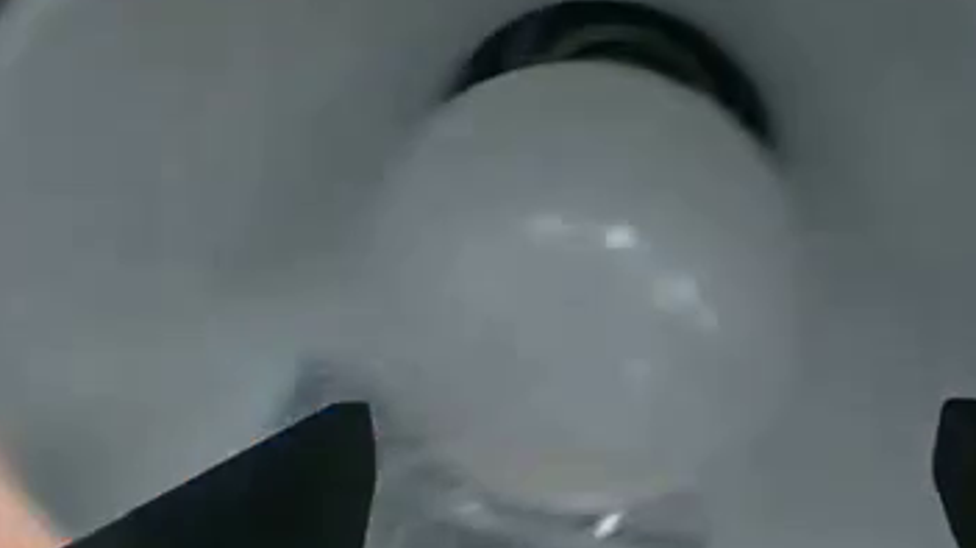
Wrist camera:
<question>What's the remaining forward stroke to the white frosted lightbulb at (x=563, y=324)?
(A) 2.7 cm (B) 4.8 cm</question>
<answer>(A) 2.7 cm</answer>
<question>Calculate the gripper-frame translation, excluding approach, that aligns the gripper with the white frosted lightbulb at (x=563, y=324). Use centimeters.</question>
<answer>1.2 cm left / 0.4 cm up</answer>
